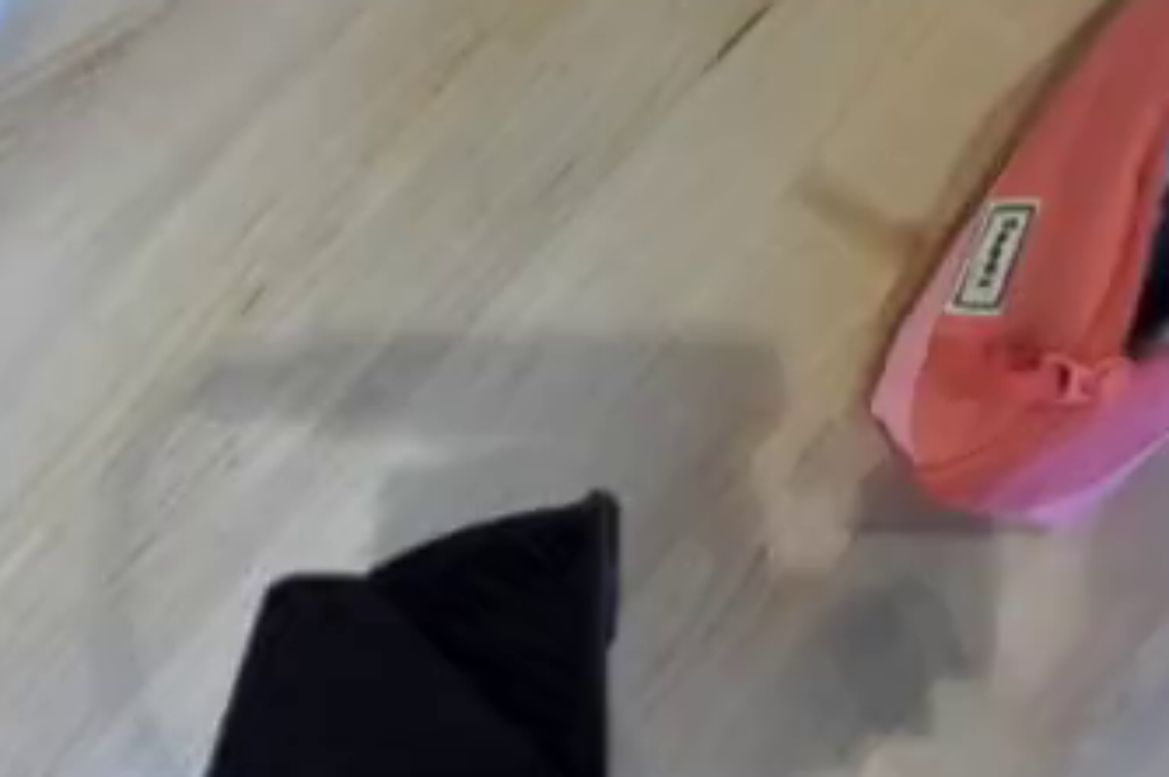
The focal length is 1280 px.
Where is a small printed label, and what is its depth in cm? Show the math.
Pixel: (1009, 215)
Opposite edges: (974, 313), (1014, 201)
Size in pixels = √((1014 - 974)² + (313 - 201)²) = 119 px
True size ≈ 3.6 cm
Depth = focal length × true size / size in pixels = 1280 × 3.6 / 119 = 38.7 cm
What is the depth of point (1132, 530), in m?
0.411
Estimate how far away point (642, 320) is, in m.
0.399
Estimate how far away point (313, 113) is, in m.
0.393
